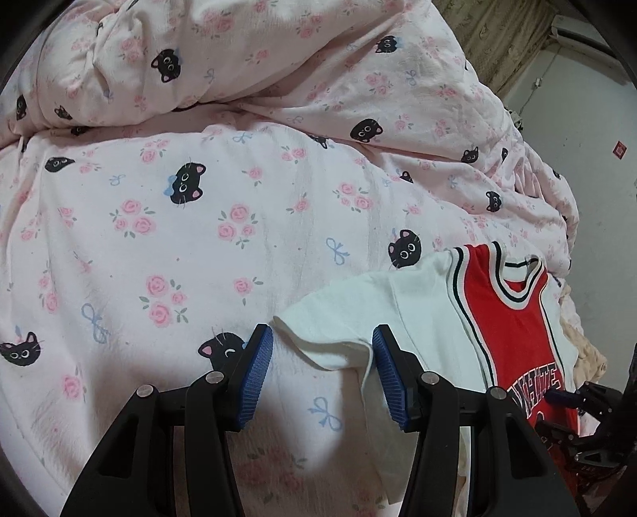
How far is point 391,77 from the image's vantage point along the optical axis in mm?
184

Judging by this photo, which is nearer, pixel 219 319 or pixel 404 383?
pixel 404 383

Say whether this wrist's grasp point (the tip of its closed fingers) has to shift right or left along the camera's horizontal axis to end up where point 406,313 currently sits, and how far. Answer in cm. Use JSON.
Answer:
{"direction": "right", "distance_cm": 5.3}

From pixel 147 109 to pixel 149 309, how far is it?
0.191m

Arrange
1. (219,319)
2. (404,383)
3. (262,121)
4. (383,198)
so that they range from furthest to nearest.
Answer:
(262,121) → (383,198) → (219,319) → (404,383)

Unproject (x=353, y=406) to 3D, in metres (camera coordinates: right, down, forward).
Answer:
(0.016, 0.065, 0.102)

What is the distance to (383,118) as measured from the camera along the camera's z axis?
0.209 m

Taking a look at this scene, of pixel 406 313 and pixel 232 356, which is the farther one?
pixel 406 313

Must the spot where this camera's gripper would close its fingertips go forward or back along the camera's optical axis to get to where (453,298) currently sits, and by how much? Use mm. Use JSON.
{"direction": "forward", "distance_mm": 32}

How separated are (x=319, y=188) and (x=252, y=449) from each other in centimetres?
16.2

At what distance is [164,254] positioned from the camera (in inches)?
4.56

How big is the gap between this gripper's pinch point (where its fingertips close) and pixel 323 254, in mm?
48

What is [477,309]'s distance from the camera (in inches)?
6.61

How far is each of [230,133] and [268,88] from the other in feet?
0.311

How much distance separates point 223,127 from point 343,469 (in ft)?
0.818

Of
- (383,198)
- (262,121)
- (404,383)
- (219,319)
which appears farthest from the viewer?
(262,121)

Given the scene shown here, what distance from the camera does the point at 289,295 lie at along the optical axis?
0.128 meters

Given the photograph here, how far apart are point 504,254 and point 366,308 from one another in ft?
0.483

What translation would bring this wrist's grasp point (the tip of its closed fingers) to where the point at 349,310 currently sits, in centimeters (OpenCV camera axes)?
(1.6, -1.3, -0.1)

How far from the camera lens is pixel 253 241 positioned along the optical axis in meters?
0.141

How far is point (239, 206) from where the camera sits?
0.148 metres

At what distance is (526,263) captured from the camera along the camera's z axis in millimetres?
232

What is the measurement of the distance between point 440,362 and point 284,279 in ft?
0.346

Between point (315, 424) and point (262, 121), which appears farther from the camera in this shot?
point (262, 121)

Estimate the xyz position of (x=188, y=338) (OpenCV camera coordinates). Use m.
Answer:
(-0.058, 0.030, 0.095)

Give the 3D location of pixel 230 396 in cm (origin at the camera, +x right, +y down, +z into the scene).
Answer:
(-3.0, 4.2, 7.0)

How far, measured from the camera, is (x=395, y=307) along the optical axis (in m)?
0.140
